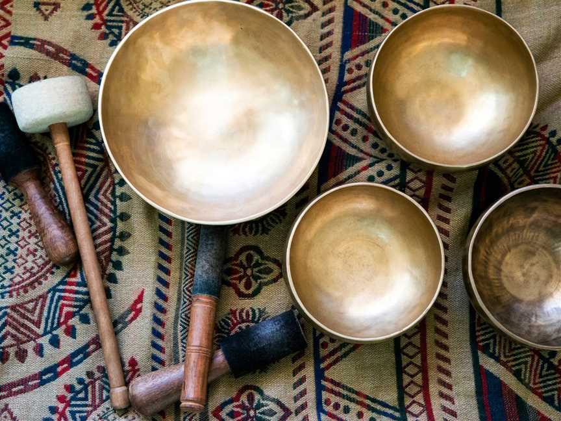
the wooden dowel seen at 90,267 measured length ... 291 mm
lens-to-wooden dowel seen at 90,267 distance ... 874 mm
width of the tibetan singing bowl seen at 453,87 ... 171 mm
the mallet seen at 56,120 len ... 331 mm
